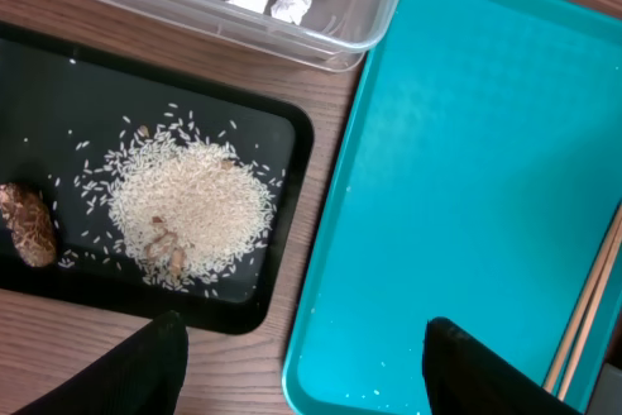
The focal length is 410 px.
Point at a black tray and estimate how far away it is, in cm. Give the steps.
Pixel: (15, 85)
Endpoints: (66, 300), (126, 59)
Apparent size = √((126 - 66)² + (300 - 59)²) = 248 px
Actual size ≈ 19.8 cm
Depth = focal length · actual size / apparent size = 410 · 19.8 / 248 = 32.7 cm
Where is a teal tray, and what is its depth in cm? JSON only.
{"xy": [524, 105], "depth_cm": 36.8}
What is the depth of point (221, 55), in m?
0.332
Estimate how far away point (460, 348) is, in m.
0.076
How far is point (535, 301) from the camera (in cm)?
39.5
